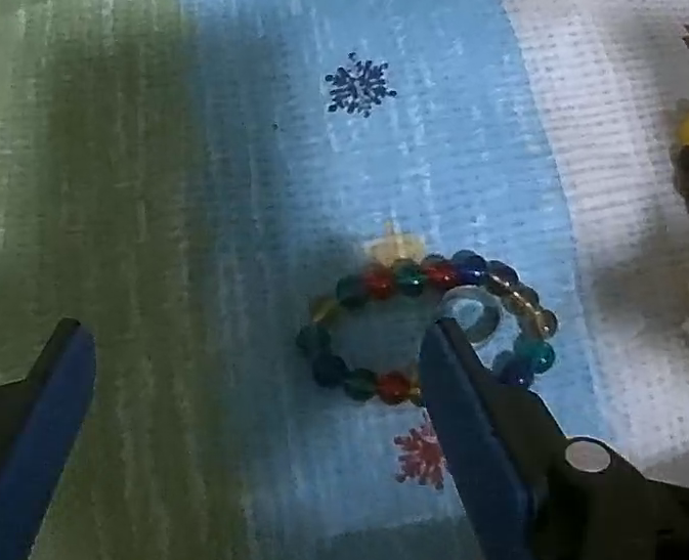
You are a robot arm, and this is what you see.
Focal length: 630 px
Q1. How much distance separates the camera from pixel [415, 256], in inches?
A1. About 7.4 in from the camera.

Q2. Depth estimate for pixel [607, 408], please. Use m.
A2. 0.181 m, roughly.

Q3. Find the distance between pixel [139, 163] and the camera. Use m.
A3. It's 0.190 m away.

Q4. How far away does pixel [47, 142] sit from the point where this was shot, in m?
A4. 0.188 m from the camera.

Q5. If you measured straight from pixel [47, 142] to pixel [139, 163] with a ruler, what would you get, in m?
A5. Close to 0.034 m.

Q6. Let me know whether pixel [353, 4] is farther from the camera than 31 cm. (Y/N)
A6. N

